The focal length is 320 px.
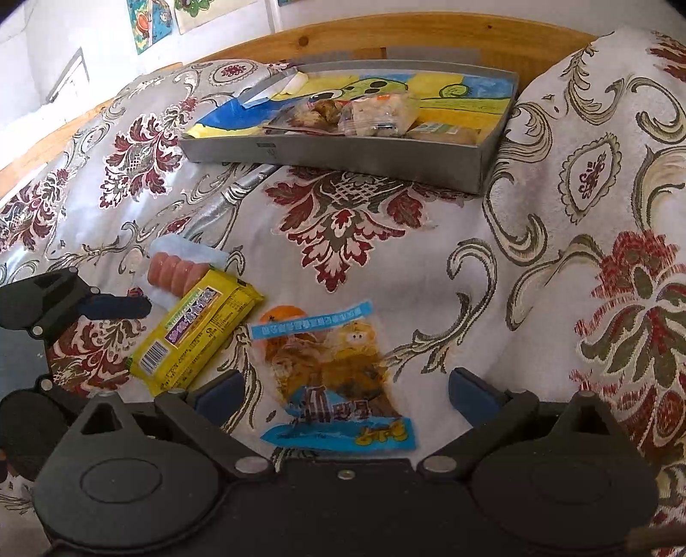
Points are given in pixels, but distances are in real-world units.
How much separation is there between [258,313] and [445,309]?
128mm

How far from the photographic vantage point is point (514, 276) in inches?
6.47

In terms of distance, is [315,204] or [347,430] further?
[315,204]

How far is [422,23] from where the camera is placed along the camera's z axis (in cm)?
30.6

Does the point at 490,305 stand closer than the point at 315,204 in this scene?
Yes

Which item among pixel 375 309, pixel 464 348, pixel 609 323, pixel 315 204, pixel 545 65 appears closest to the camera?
pixel 609 323

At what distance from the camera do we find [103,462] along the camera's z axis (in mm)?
44

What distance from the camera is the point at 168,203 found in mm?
345

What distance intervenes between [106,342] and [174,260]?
4.28 inches

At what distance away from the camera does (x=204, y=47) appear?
1.703ft

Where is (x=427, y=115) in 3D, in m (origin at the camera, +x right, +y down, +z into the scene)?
(0.084, -0.188, 0.292)

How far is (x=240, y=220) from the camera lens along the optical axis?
25.3cm

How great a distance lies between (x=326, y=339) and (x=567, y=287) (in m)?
0.13

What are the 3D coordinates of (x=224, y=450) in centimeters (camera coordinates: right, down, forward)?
(-2.6, 3.4, 5.9)

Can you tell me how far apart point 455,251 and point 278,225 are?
0.448 ft

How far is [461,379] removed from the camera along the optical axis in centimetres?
11.3

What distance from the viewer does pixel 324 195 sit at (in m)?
0.23
